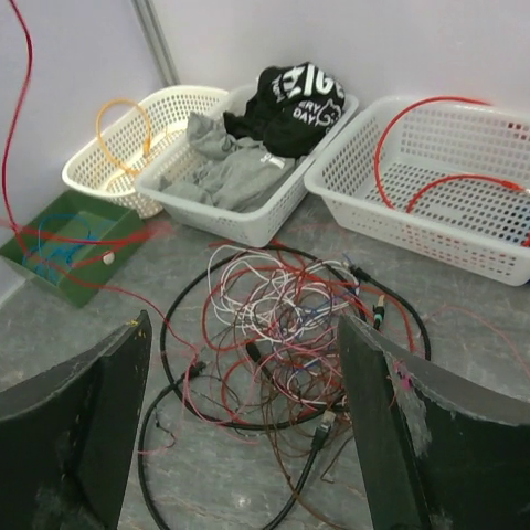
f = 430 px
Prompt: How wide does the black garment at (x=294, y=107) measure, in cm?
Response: Probably around 14.6 cm.

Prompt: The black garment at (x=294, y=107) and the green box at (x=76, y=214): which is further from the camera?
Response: The farther one is the green box.

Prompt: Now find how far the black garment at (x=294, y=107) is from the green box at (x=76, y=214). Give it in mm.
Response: I get 478 mm.

